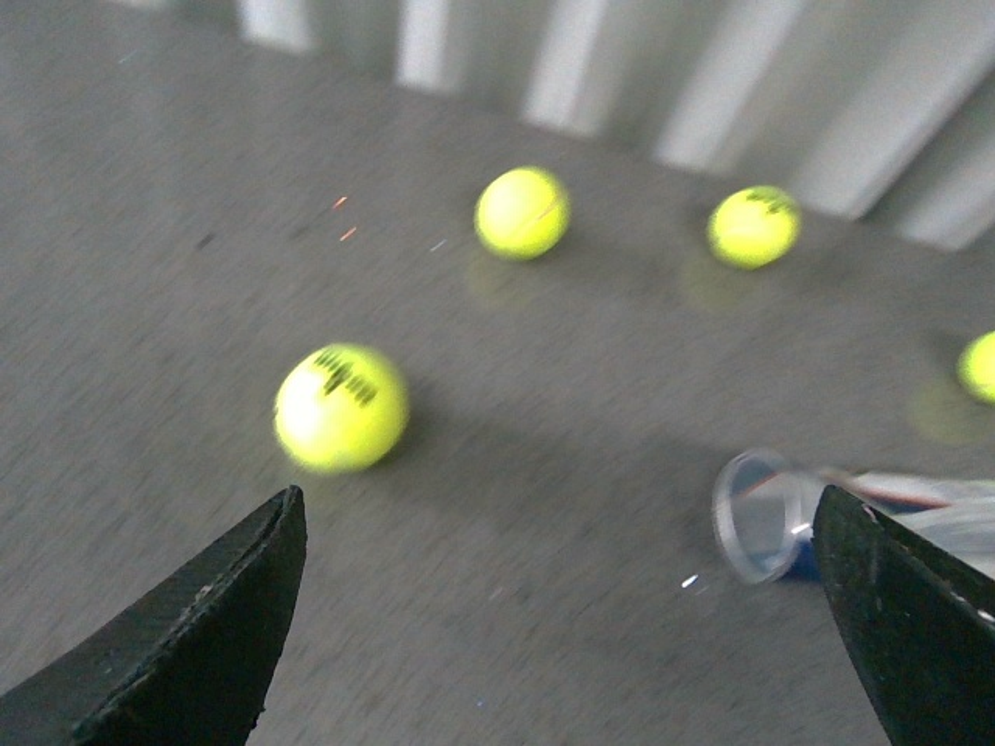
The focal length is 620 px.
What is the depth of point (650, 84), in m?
0.595
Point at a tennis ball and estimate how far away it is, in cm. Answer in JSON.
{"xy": [339, 415], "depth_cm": 31.9}
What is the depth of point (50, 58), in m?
0.515
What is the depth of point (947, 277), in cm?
63.5
